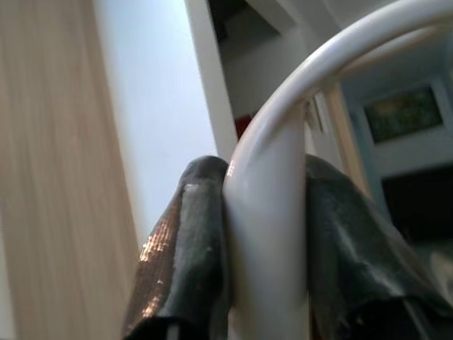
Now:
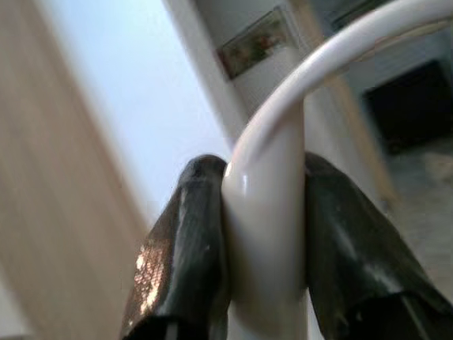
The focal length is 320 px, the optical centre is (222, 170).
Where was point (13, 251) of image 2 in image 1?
[26, 262]
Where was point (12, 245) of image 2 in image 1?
[26, 257]
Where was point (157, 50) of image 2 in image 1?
[191, 120]
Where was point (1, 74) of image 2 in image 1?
[60, 111]
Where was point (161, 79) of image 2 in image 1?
[189, 144]
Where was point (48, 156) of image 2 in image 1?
[77, 186]
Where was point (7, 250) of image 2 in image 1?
[21, 260]
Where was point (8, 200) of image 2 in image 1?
[35, 217]
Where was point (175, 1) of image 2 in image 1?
[215, 84]
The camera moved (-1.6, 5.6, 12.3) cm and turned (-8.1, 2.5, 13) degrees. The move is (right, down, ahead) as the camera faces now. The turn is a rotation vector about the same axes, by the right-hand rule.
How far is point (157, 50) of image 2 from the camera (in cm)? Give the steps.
Match in image 1: (191, 120)
Lens distortion: small
Corrected for the turn = (191, 120) rotated by (8.1, -2.5, -13) degrees = (160, 83)
Disparity in y = 83 - 50 = 33 px
Pixels from centre = 83 - 170 = -87 px
Depth = (focal length × move down - pixels from centre × move ahead) / disparity = (320 × 5.6 - (-87) × 12.3) / 33 = (1792 - (-1070.1)) / 33 = 2862.1 / 33 = 86.7 cm
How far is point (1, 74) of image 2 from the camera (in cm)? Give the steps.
Match in image 1: (60, 111)
Lens distortion: small
Corrected for the turn = (60, 111) rotated by (8.1, -2.5, -13) degrees = (22, 103)
Disparity in y = 103 - 74 = 29 px
Pixels from centre = 103 - 170 = -67 px
Depth = (focal length × move down - pixels from centre × move ahead) / disparity = (320 × 5.6 - (-67) × 12.3) / 29 = (1792 - (-824.1)) / 29 = 2616.1 / 29 = 90.2 cm
